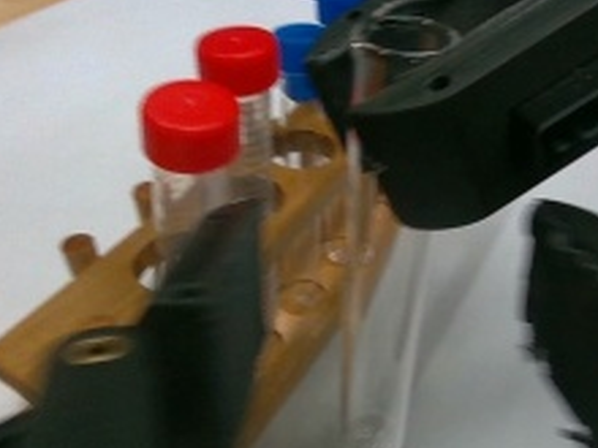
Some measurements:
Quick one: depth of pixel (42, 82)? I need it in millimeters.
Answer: 393
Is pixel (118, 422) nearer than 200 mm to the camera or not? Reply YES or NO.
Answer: YES
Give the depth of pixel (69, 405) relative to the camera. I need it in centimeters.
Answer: 6.4
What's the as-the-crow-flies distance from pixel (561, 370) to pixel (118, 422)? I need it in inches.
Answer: 2.4
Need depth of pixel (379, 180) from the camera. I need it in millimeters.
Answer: 85
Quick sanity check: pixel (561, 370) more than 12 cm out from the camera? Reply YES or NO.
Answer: NO
